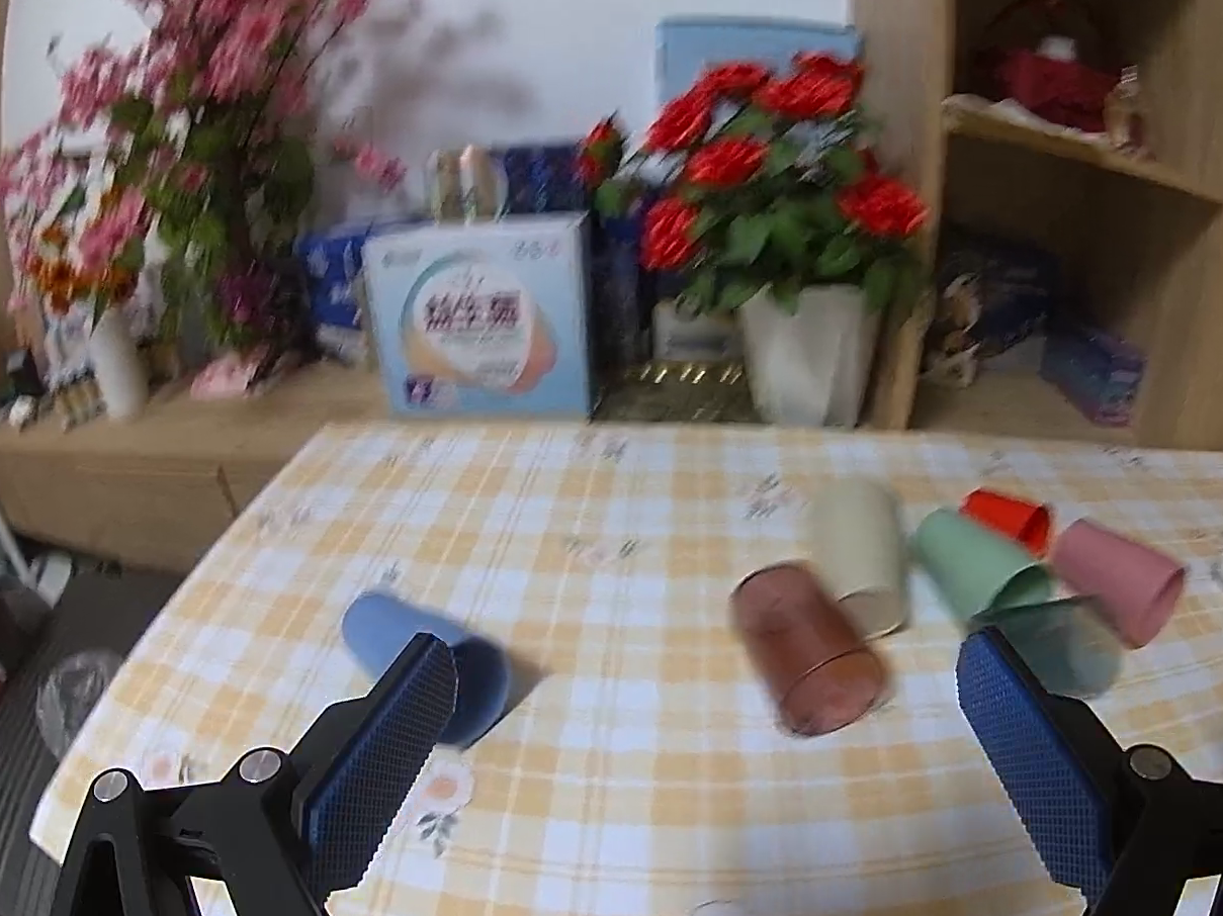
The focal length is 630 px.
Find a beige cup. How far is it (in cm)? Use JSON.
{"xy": [863, 551], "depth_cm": 41.1}
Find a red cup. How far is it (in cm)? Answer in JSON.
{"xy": [1006, 516], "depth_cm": 45.6}
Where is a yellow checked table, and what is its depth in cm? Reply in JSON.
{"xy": [605, 844], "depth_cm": 27.7}
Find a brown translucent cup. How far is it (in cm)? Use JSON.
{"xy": [808, 652], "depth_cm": 32.1}
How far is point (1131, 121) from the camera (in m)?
0.569
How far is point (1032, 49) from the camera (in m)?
0.674
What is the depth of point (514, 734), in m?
0.336
